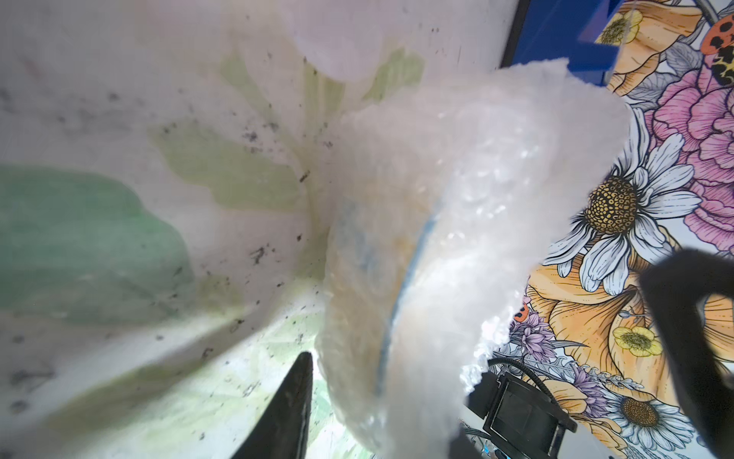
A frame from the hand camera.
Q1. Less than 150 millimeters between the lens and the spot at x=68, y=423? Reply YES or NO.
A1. YES

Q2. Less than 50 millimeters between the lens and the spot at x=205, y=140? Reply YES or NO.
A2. NO

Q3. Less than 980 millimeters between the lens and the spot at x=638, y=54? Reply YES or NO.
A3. YES

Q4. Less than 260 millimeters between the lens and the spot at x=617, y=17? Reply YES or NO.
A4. NO

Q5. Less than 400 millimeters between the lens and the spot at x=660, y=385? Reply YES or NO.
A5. NO

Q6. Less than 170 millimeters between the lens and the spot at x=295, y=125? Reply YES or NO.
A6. YES

